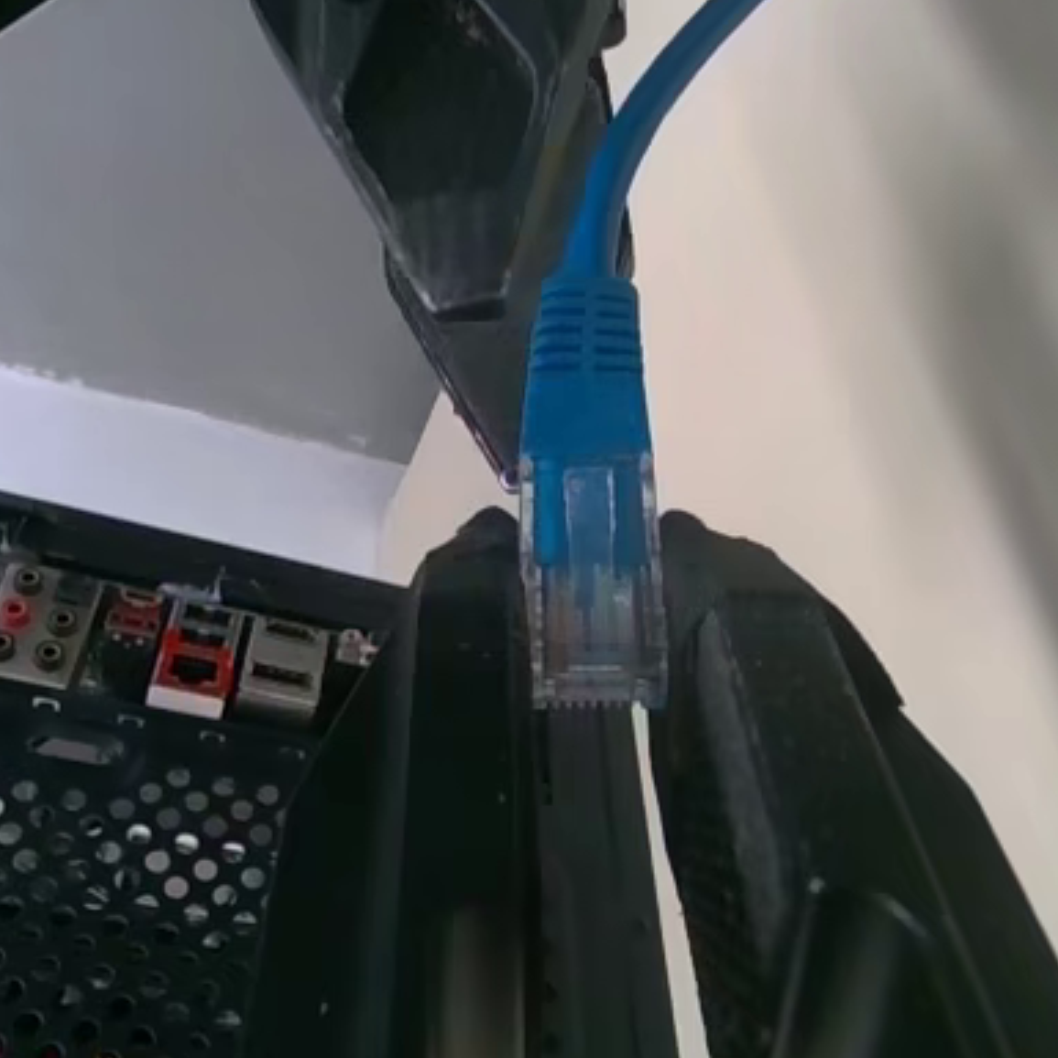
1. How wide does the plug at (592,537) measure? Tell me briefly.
The plug at (592,537) measures 0.4 in across.
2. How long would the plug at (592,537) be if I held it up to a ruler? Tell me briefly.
From one end to the other, the plug at (592,537) is roughly 1.4 in.
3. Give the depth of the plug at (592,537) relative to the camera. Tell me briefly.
The camera sees the plug at (592,537) at a depth of 3.4 in.
